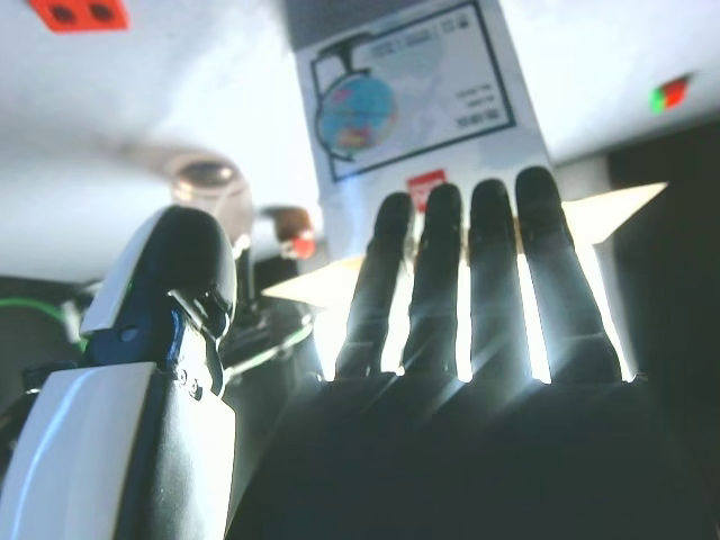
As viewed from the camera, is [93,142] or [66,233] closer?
[93,142]

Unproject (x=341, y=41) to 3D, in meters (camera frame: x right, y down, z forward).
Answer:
(-0.028, -0.157, 0.235)

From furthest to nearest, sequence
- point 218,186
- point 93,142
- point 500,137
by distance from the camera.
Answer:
1. point 218,186
2. point 93,142
3. point 500,137

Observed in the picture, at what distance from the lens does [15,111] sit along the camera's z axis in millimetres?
238

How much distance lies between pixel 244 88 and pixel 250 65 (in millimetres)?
25

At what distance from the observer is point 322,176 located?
0.227m

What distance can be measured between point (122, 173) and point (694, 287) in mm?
766

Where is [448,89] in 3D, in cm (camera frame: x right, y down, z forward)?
(4.0, -11.2, 21.3)

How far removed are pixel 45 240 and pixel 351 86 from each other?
1.537 feet

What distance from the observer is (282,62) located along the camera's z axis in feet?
0.827

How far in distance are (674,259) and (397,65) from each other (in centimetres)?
54.9

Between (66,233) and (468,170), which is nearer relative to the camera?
(468,170)

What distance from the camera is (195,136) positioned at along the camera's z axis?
0.311 meters

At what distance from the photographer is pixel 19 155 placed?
0.282 metres

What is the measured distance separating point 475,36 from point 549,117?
0.825ft

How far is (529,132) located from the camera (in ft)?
0.654

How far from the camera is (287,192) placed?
45.8 centimetres

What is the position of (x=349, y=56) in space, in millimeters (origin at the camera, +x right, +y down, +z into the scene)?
(-22, -144, 231)

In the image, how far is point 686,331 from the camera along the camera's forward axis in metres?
0.524

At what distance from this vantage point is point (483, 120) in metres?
0.206

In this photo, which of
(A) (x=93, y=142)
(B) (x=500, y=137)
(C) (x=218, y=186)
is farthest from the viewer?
(C) (x=218, y=186)

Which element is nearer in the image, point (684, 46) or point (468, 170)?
point (468, 170)

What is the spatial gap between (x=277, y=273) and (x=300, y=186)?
0.315m
